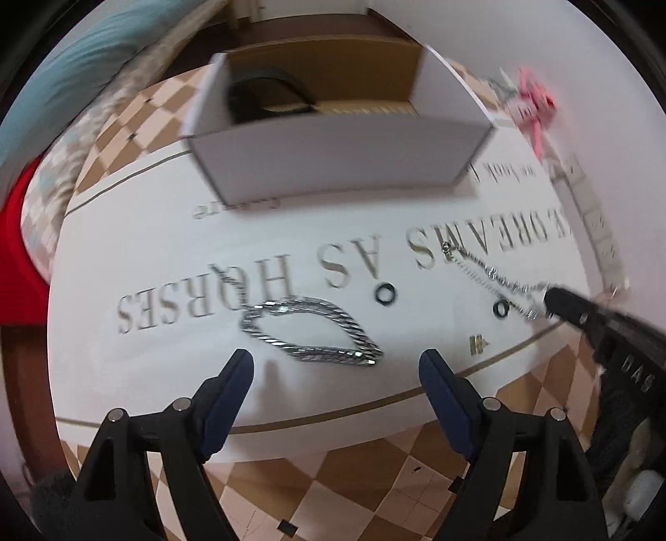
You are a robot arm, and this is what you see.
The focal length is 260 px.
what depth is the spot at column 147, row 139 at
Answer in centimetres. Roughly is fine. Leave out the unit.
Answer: 19
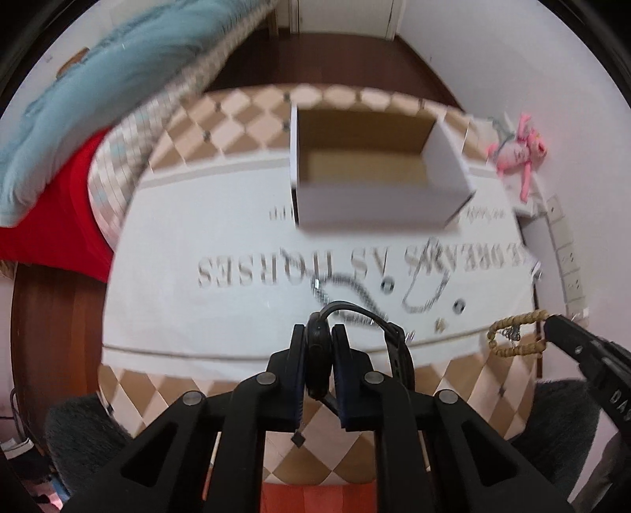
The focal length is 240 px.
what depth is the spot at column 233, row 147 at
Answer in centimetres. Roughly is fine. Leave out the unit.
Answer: 30
